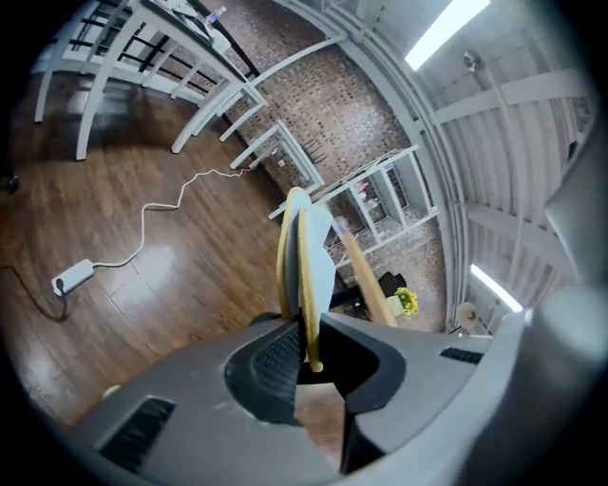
> What's the distance to the surface at (429, 260) from the camera position?
9.2 ft.
> What's the distance to the surface at (283, 182) from the camera position?
7.9 ft.
> What's the distance to the surface at (329, 168) from the camera position?
7.4 ft.
> What's the distance to the surface at (422, 278) from the camera position?
9.9 ft.
